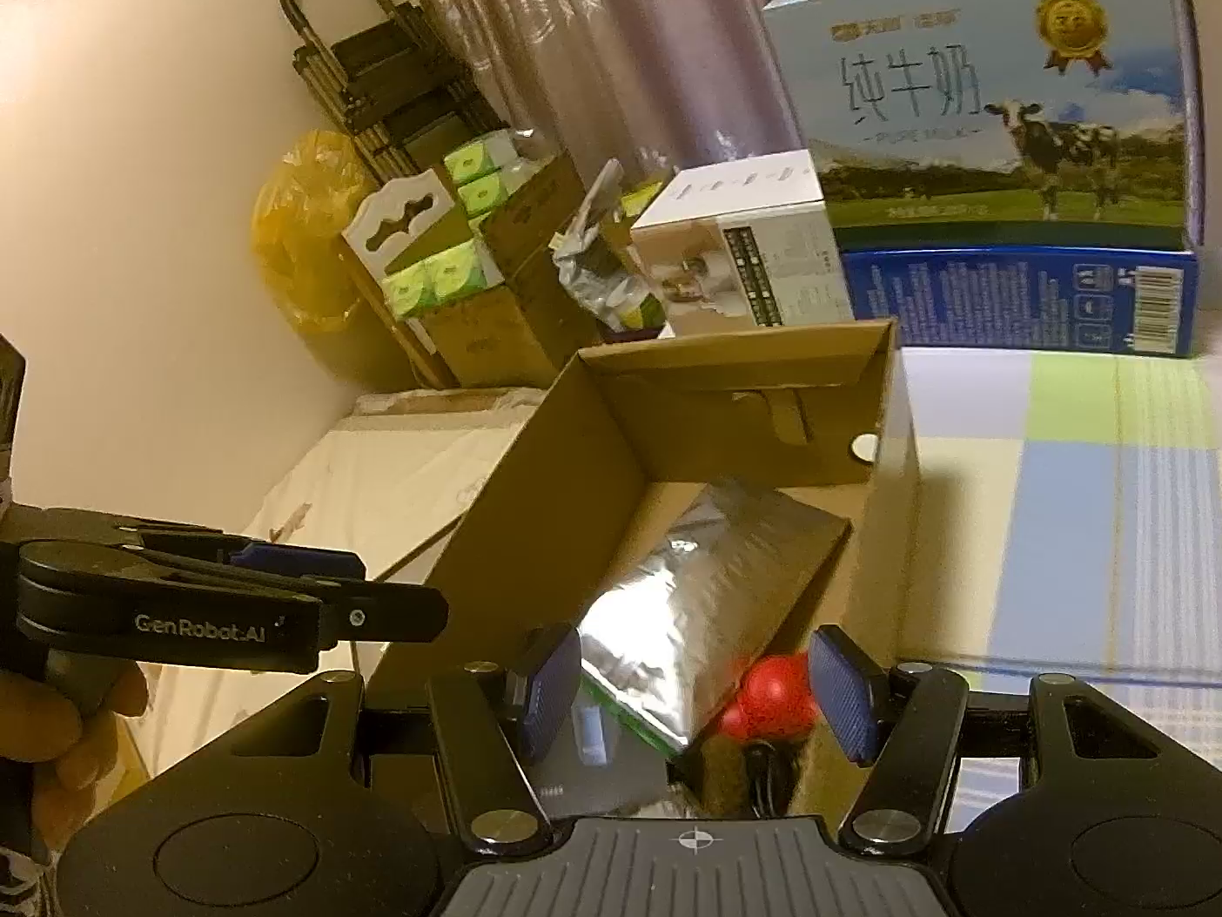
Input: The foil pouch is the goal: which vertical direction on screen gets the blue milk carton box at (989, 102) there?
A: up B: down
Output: B
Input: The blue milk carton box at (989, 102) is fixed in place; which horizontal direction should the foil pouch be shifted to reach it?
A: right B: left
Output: A
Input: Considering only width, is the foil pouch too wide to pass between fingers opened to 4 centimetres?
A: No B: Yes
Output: B
